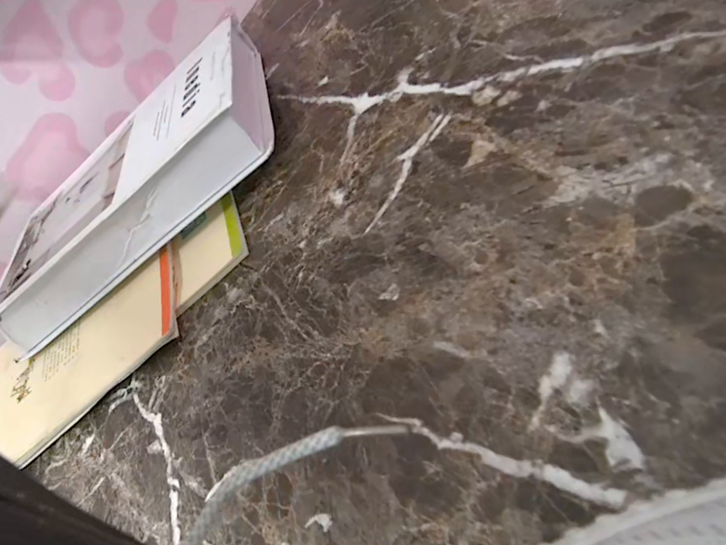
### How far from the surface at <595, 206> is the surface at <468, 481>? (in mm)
110 mm

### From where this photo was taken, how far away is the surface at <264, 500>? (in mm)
254 mm

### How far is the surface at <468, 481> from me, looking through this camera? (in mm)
215 mm

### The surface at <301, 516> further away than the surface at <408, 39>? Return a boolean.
false

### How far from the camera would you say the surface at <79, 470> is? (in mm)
342 mm

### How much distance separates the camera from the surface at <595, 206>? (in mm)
254 mm

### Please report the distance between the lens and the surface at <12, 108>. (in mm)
516 mm

